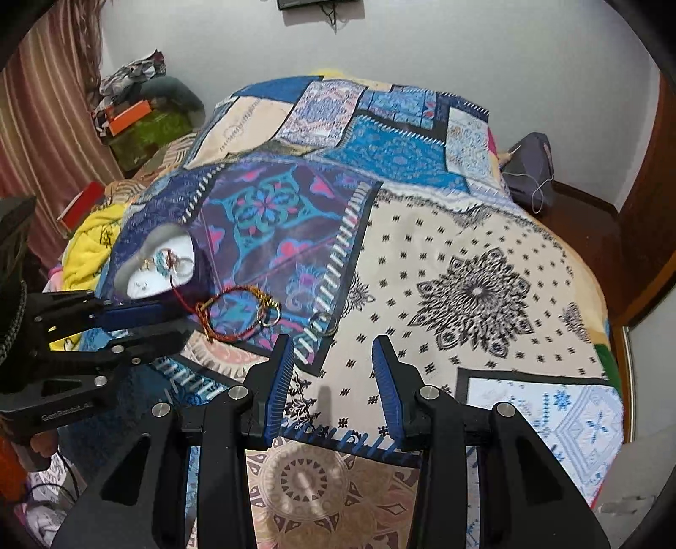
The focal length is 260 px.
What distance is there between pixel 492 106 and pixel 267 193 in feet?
4.644

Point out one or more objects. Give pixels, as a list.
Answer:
- curtain [39, 127]

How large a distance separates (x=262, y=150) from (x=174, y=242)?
0.723 ft

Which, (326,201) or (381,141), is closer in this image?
(326,201)

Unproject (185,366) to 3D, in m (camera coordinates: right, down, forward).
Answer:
(-0.116, 0.070, 0.179)

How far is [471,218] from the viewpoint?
0.801 ft

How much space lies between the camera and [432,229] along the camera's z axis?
233 mm

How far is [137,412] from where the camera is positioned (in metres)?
0.143

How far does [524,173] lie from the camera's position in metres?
0.935

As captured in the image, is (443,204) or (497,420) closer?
(497,420)

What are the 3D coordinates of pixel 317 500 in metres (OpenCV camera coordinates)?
(-0.007, 0.130, 0.113)

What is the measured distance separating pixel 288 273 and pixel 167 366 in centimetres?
13.5

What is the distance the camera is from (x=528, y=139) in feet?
3.088

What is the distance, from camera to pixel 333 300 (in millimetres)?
217

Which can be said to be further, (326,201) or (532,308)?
(326,201)

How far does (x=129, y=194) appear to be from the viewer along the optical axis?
0.724 meters

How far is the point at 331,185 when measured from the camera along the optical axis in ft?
0.916

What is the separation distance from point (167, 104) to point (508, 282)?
1891 millimetres
